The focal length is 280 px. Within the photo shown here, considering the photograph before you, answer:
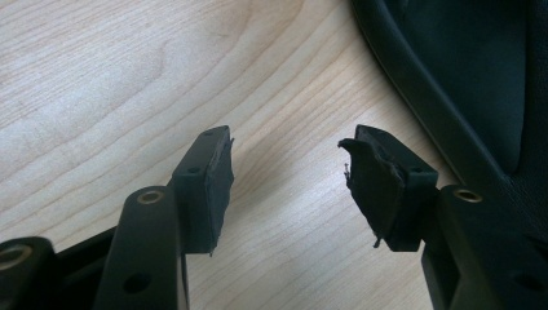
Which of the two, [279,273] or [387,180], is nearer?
[387,180]

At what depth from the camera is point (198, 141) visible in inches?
3.88

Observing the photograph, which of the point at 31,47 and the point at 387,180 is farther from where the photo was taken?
the point at 31,47

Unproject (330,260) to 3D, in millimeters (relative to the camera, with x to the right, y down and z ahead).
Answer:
(29, 55, 146)

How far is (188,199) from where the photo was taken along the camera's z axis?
3.09 inches

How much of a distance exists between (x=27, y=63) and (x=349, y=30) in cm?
16.0

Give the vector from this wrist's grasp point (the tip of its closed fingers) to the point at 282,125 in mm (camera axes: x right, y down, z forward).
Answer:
(0, -11, 39)

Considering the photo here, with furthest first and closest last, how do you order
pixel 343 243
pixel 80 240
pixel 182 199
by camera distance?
pixel 343 243 → pixel 80 240 → pixel 182 199

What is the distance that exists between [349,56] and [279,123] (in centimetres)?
5.6

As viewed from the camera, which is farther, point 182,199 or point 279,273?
point 279,273

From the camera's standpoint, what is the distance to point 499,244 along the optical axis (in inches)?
2.27

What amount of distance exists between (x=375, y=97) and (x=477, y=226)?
0.350 ft

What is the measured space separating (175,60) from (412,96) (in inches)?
4.97

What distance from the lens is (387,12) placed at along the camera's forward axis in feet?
0.480

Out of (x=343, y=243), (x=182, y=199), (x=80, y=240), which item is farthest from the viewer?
(x=343, y=243)

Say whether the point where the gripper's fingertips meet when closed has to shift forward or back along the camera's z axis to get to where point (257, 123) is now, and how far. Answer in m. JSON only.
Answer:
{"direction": "forward", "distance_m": 0.037}

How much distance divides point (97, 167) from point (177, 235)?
0.303 feet

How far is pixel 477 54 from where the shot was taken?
0.513 feet

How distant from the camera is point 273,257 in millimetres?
141

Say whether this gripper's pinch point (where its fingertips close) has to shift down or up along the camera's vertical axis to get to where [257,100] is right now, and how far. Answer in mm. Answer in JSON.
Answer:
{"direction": "up", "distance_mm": 24}

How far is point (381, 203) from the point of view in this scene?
3.47 inches

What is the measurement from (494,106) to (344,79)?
0.083 meters

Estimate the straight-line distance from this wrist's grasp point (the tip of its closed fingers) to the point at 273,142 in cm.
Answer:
3.8

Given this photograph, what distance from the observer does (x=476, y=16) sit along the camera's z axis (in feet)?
0.522

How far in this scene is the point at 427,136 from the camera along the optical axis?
0.528ft

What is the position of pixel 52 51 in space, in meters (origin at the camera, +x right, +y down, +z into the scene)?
(-0.103, -0.049, 0.130)

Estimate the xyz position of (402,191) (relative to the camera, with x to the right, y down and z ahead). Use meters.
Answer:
(0.036, 0.010, 0.078)
